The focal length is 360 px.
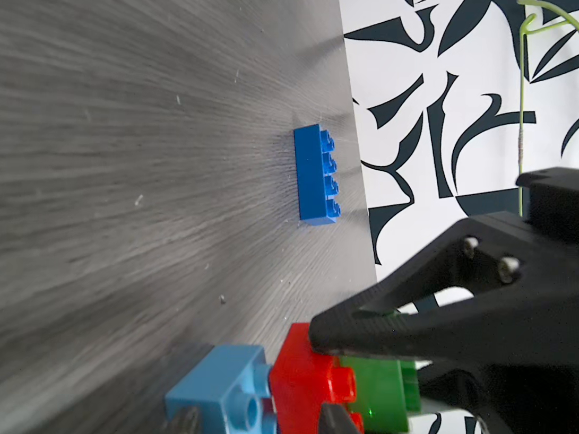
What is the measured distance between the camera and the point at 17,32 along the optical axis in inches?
2.61

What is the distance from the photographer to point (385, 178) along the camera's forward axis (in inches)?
27.60

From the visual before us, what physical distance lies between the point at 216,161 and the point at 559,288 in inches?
4.34

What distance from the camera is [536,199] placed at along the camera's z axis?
127mm

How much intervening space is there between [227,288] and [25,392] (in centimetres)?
8.0

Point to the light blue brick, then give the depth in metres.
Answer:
(224, 414), 0.090 metres

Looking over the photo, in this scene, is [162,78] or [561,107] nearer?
[162,78]

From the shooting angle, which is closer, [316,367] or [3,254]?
[3,254]

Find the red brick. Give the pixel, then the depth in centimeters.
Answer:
(303, 392), 10.1 centimeters

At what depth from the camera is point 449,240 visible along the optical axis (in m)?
0.13

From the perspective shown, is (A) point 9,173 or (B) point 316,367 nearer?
(A) point 9,173

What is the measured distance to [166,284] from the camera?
0.10m

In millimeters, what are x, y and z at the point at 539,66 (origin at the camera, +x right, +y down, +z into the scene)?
(398, -226, 624)

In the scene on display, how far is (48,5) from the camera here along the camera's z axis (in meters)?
0.07

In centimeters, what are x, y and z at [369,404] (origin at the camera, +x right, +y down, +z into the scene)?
(2.4, 5.4, 11.1)

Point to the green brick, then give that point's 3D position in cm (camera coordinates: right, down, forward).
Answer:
[379, 398], at (2.7, 5.2, 11.0)

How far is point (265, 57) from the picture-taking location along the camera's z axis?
0.22 meters

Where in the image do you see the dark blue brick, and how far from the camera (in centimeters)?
[314, 176], 24.6 centimeters

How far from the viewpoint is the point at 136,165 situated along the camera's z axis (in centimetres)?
9.5

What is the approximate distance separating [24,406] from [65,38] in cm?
7.3
